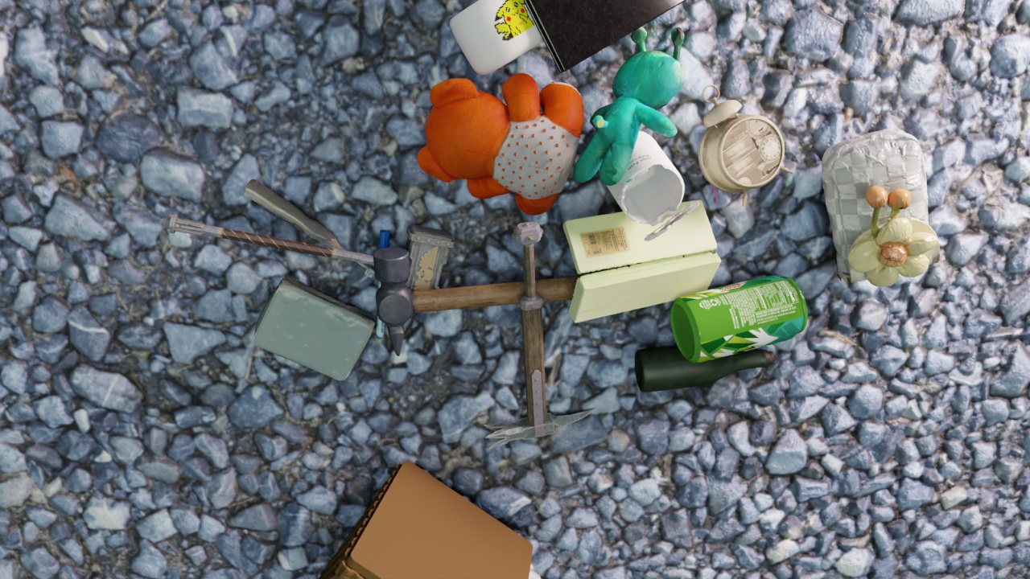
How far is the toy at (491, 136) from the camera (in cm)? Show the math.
Edge pixels: (427, 119), (575, 156)
True span ≈ 17.4 cm
Span in pixels = √((575 - 427)² + (156 - 119)²) = 153 px
Focal length ≈ 740 px
Distance from the camera = focal length · true span / span in pixels = 740 · 17.4 / 153 = 84.2 cm
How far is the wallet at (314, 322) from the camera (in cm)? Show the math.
Edge pixels: (264, 307), (361, 353)
True span ≈ 13.3 cm
Span in pixels = √((361 - 264)² + (353 - 307)²) = 107 px
Distance from the camera = focal length · true span / span in pixels = 740 · 13.3 / 107 = 92.0 cm
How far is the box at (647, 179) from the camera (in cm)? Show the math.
Edge pixels: (639, 132), (695, 209)
True span ≈ 10.7 cm
Span in pixels = √((695 - 639)² + (209 - 132)²) = 95 px
Distance from the camera = focal length · true span / span in pixels = 740 · 10.7 / 95 = 83.3 cm
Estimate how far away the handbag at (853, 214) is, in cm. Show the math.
Edge pixels: (864, 134), (864, 280)
True span ≈ 16.9 cm
Span in pixels = 280 - 134 = 146 px
Distance from the camera = focal length · true span / span in pixels = 740 · 16.9 / 146 = 85.7 cm
